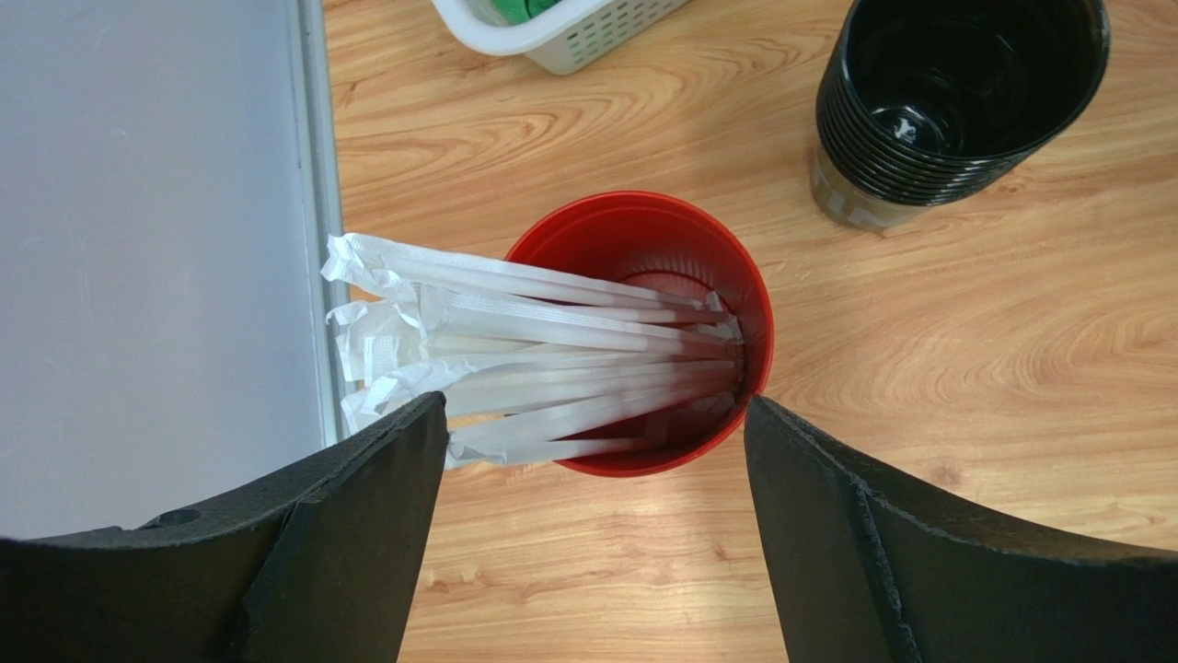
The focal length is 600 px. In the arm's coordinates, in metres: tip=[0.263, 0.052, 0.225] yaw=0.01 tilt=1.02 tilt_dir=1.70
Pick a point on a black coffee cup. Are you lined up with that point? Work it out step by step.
Black coffee cup: at (963, 76)
Where the gripper would land if it went straight down: (646, 416)
Gap right in the image: about 0.145 m
Gap up in the image: about 0.157 m
Image right, in the arm's axes = (cos(yaw), sin(yaw)) = (cos(0.01), sin(0.01)) = (1.000, 0.010)
Image up, in the arm's axes = (-sin(yaw), cos(yaw)) = (-0.010, 1.000)
Move = gap right * image right + gap up * image up = 0.145 * (1.000, 0.010) + 0.157 * (-0.010, 1.000) = (0.143, 0.158) m
Target = tip + move = (0.263, 0.052) + (0.143, 0.158) = (0.406, 0.210) m
Length of the move = sqrt(0.143^2 + 0.158^2) = 0.213 m
Lined up (within 0.02 m)? 0.213 >= 0.02, so no
